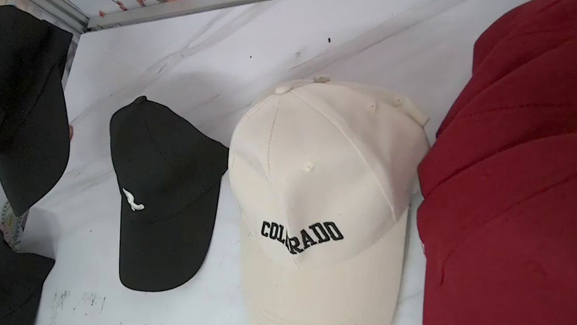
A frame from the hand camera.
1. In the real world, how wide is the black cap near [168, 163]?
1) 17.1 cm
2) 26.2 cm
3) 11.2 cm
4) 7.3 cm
3)
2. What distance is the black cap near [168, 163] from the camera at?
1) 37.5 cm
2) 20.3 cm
1)
